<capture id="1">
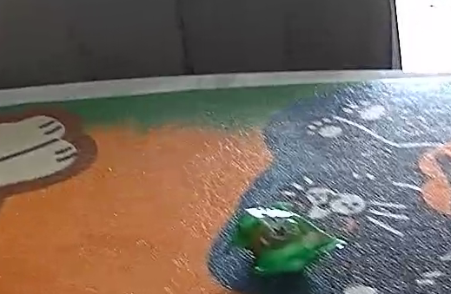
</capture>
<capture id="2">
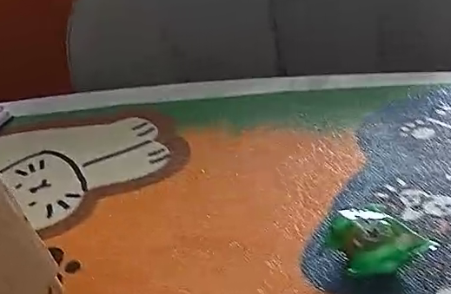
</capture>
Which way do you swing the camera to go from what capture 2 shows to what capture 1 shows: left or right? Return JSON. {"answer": "right"}
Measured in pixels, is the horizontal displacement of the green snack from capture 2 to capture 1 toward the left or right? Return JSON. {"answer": "left"}
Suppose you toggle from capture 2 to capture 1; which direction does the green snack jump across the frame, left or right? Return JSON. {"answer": "left"}
